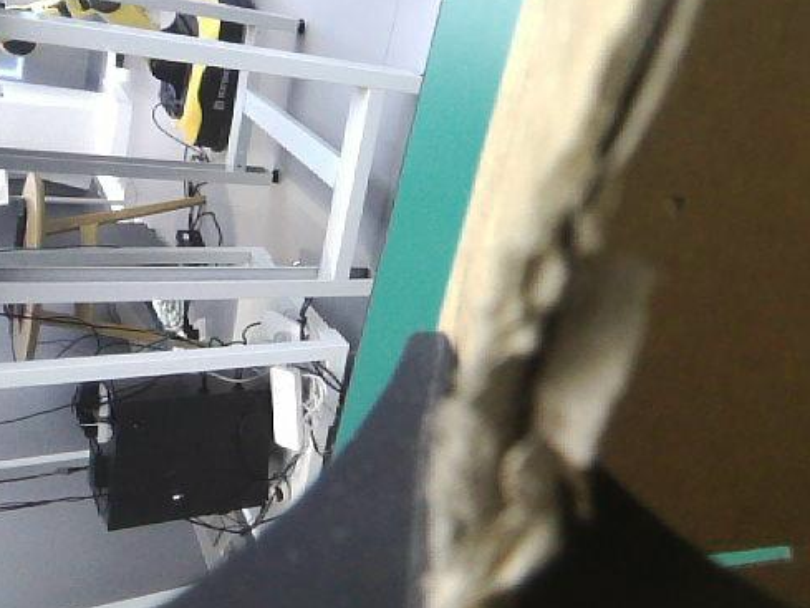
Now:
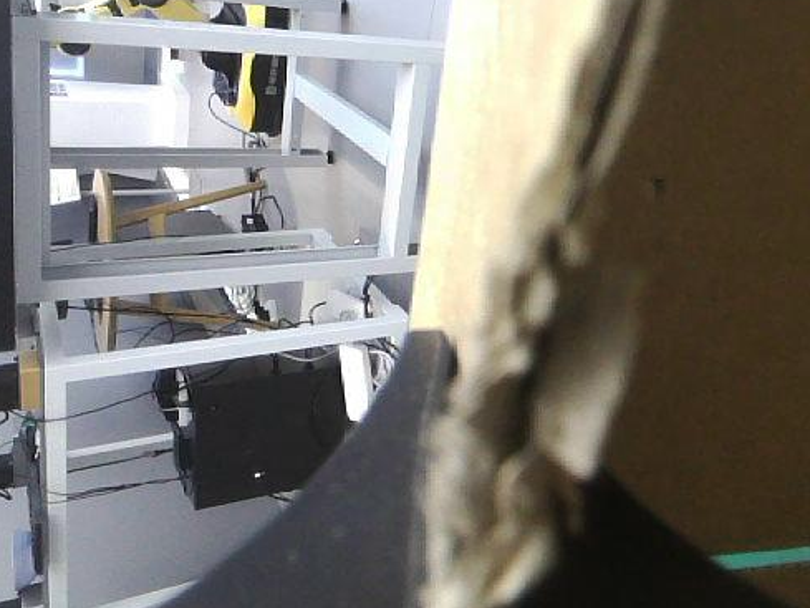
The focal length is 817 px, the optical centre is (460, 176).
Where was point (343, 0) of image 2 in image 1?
[300, 21]
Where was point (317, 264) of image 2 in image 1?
[254, 282]
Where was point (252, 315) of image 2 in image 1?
[181, 333]
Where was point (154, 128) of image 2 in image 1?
[93, 135]
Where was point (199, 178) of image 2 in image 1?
[136, 189]
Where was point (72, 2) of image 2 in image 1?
[18, 1]
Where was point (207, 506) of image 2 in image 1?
[122, 527]
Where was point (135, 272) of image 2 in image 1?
[63, 279]
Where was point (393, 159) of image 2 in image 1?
[341, 182]
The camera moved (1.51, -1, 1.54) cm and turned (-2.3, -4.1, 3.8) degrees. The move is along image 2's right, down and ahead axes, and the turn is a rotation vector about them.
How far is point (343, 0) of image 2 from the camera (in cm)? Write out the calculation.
In image 1: (300, 21)
Lens distortion: small
With the camera's turn undone = (300, 21) rotated by (2.3, 4.1, -3.8) degrees = (348, -2)
Shift in x = 348 − 343 = 5 px, too small to triangulate
Estimated depth ≈ 300.9 cm
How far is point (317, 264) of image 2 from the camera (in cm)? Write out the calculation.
In image 1: (254, 282)
Lens distortion: small
With the camera's turn undone = (254, 282) rotated by (2.3, 4.1, -3.8) degrees = (322, 259)
Shift in x = 322 − 317 = 5 px, too small to triangulate
Estimated depth ≈ 218.6 cm
